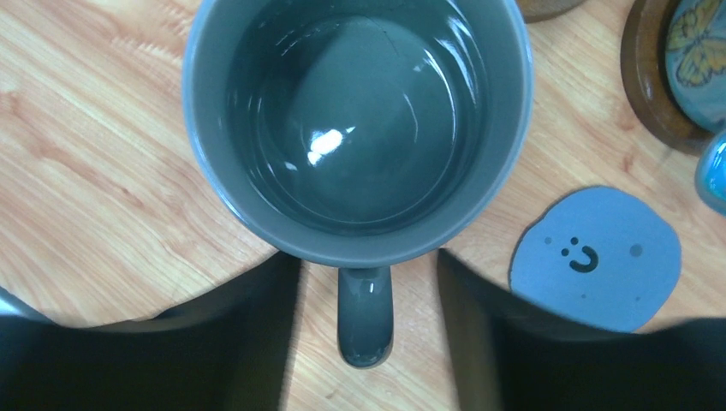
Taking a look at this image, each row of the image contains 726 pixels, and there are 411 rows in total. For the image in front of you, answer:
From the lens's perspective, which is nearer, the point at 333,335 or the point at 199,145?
the point at 199,145

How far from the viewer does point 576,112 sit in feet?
0.61

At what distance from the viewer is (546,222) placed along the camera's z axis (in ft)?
0.63

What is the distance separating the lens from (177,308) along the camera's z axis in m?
0.08

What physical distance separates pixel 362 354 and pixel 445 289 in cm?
3.5

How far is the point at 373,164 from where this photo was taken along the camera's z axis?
143 mm

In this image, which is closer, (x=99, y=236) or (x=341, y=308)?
(x=341, y=308)

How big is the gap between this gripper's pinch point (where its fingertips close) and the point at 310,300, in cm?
6.6

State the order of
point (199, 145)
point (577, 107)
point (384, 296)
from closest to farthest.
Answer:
1. point (199, 145)
2. point (384, 296)
3. point (577, 107)

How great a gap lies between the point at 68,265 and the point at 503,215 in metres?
0.23

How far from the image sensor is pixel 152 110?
0.19 m

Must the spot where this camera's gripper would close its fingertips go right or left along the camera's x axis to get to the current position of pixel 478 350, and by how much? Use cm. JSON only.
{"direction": "right", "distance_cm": 2.7}

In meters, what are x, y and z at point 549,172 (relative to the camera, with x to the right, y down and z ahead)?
(0.093, -0.019, 0.190)

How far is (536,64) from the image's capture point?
0.18 meters

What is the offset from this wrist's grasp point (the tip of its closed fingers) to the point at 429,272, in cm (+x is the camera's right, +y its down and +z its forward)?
(3.3, 1.5, 4.8)

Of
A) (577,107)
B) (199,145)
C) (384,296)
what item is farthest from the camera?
(577,107)

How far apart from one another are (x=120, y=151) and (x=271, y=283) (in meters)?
0.14

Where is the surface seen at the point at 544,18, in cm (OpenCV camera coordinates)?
(8.6, -9.4, 17.9)

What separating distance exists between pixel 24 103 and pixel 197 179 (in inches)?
3.72

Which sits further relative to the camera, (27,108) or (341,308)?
(27,108)

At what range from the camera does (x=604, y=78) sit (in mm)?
185

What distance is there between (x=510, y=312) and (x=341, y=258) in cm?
4.2

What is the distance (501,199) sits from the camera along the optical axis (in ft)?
0.63

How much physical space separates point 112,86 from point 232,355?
0.578ft

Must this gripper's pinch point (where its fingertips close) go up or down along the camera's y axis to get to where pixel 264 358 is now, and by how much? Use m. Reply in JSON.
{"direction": "down", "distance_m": 0.021}

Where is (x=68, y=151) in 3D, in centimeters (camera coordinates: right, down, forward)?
(-15.6, -3.0, 18.9)

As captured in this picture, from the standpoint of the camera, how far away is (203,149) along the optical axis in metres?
0.09
